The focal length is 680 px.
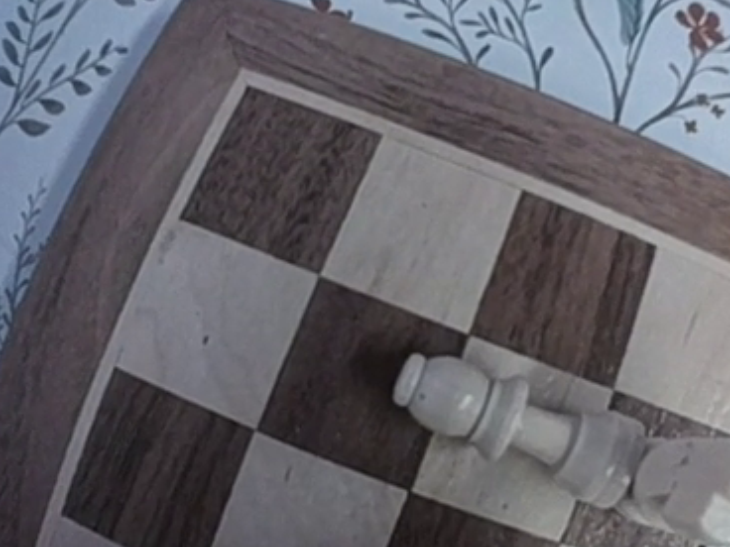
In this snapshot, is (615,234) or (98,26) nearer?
(615,234)

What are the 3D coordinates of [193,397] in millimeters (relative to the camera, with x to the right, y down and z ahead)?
(-32, 22, 120)

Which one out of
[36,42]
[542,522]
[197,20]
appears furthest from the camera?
[36,42]

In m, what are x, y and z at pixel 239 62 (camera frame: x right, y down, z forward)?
(-0.027, -0.044, 0.135)

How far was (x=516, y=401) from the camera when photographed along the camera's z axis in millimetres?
105

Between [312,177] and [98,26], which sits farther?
[98,26]

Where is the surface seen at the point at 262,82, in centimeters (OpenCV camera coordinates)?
(-2.1, -3.9, 13.4)

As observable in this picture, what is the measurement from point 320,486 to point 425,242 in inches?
1.92

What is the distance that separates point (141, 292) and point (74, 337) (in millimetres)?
16

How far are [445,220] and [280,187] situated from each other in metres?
0.032

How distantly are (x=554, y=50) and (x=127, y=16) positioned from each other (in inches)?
4.45

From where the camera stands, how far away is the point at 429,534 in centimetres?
11.4

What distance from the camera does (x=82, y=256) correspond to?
126mm

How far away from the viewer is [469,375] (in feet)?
0.354

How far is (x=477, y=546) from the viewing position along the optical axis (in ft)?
0.374

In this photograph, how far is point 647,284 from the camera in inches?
4.89

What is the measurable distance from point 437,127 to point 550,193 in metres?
0.026

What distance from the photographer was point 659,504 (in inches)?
3.70

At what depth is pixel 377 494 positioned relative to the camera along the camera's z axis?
11.6 cm

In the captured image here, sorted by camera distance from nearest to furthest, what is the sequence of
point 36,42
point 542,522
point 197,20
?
point 542,522, point 197,20, point 36,42

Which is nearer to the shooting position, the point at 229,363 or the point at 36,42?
the point at 229,363

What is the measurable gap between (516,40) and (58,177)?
0.120m

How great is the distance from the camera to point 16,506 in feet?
0.380
